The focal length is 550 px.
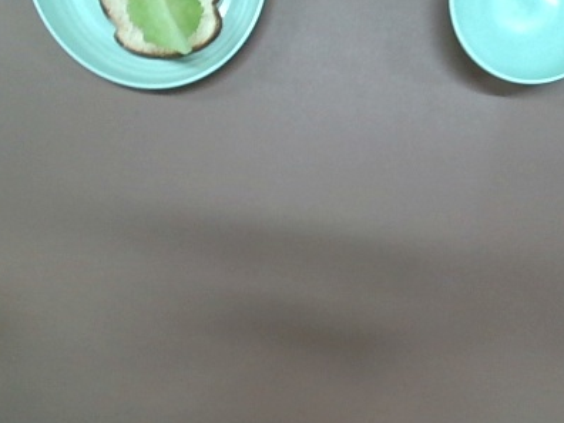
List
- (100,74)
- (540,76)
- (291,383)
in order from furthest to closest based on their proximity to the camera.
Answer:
(291,383) → (100,74) → (540,76)

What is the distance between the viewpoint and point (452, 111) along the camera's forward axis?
49.2 cm

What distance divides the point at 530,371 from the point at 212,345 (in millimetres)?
317

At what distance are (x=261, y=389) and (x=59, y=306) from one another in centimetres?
21.3

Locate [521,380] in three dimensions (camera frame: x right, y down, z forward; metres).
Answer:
(0.240, 0.169, 0.521)

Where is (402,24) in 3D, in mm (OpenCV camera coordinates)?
(106, -163, 485)

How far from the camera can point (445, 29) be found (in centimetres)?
48.2

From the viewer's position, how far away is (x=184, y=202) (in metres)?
0.526

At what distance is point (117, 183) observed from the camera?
20.83 inches

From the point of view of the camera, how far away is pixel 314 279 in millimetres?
525

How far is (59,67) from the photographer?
51.9 centimetres

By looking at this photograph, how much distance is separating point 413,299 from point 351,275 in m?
0.065

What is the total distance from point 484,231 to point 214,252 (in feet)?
0.841

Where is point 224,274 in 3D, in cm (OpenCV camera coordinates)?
(-5.4, 6.0, 53.3)

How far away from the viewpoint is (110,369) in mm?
558

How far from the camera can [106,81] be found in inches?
20.34

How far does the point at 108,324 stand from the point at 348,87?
0.322m

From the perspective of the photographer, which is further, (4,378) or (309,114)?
(4,378)

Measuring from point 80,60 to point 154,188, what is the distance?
0.124 m

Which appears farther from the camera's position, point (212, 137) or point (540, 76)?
point (212, 137)

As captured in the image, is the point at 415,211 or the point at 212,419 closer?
the point at 415,211

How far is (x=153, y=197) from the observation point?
0.528 meters

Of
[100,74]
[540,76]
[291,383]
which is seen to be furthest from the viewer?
[291,383]
